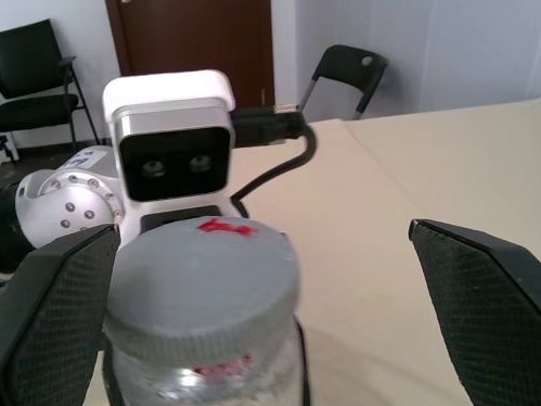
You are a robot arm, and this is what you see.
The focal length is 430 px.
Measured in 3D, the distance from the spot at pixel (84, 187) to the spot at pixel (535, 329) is 22.5 centimeters.
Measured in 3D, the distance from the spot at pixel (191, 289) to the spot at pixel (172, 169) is 7.8 centimeters.
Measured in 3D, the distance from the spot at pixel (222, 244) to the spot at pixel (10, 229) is 19.5 centimeters.
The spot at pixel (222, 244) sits 10.9 centimeters from the camera.
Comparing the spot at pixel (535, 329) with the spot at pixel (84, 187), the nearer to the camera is the spot at pixel (535, 329).
